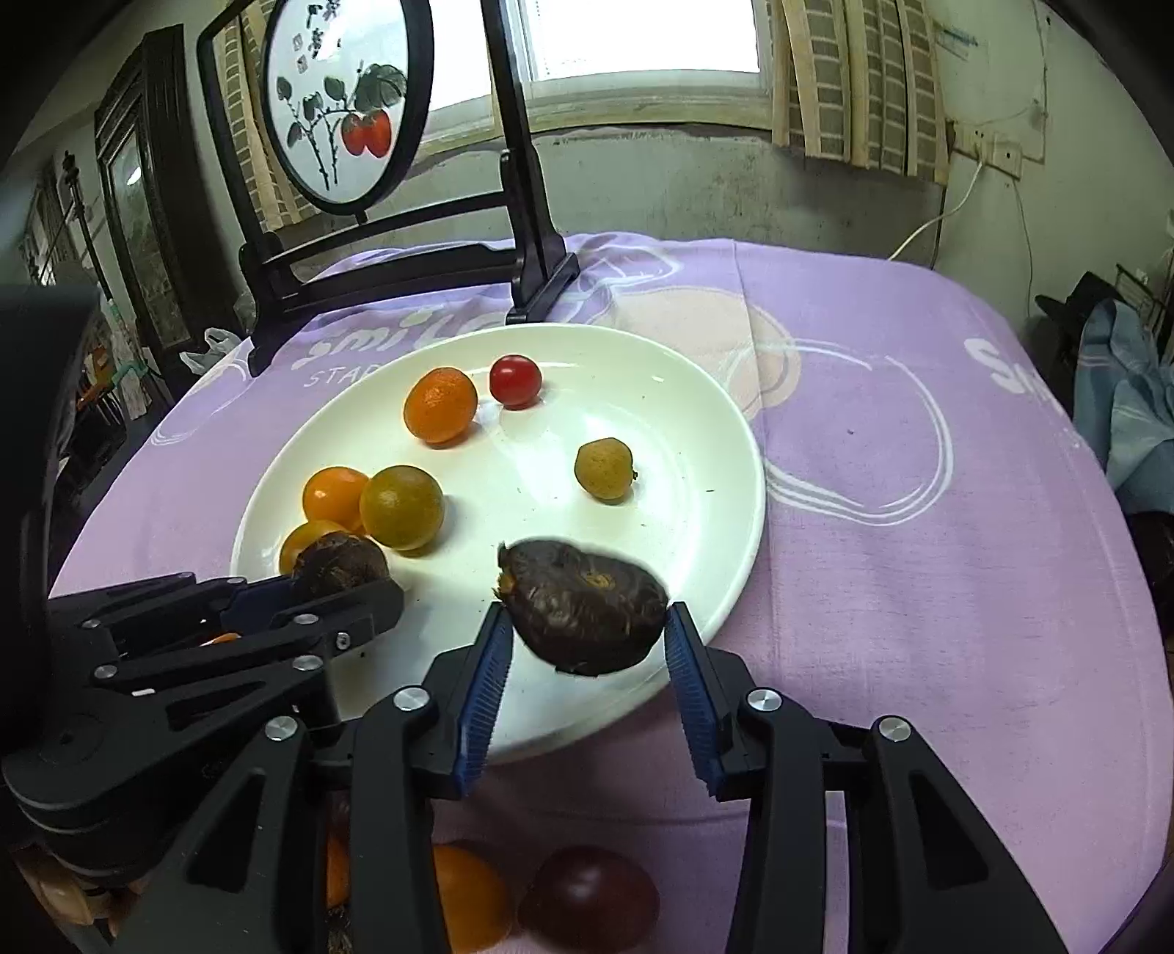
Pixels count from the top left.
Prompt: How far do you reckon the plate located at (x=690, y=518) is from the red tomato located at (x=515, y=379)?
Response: 12.7 centimeters

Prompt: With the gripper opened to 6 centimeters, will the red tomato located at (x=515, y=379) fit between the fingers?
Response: yes

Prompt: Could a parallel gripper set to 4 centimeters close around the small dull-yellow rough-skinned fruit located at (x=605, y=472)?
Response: yes

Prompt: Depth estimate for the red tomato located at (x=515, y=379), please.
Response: 24.6 centimeters

